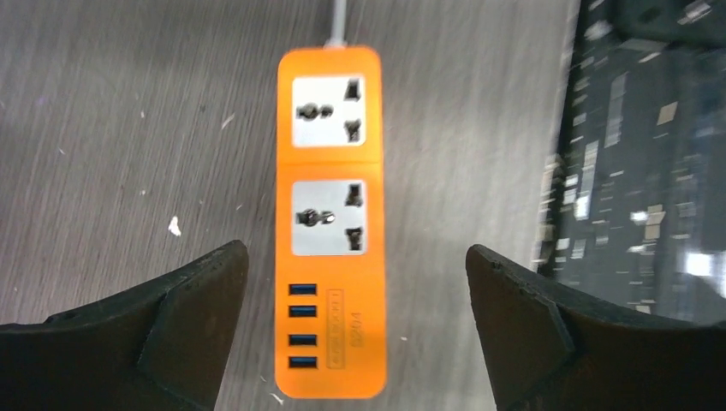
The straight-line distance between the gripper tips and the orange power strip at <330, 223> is 23 millimetres.
